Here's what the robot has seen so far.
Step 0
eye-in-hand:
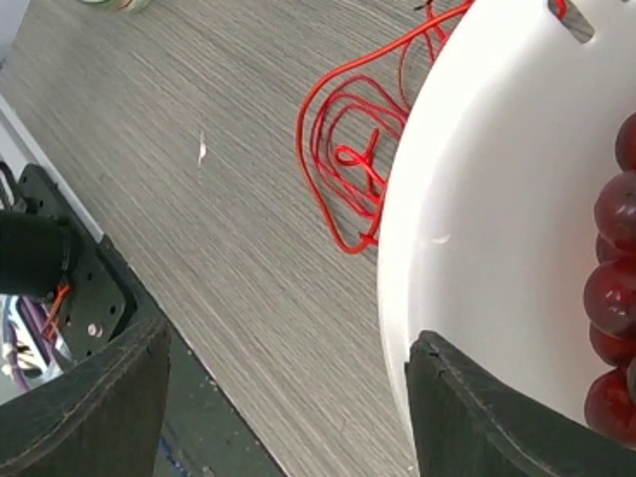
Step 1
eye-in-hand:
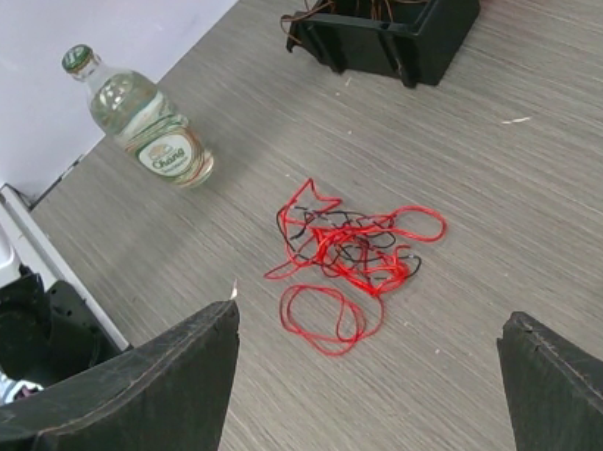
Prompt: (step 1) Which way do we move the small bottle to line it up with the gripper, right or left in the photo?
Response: right

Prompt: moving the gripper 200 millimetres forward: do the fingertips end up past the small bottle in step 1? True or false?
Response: false

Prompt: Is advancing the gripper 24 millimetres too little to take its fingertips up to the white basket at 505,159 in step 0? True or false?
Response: true

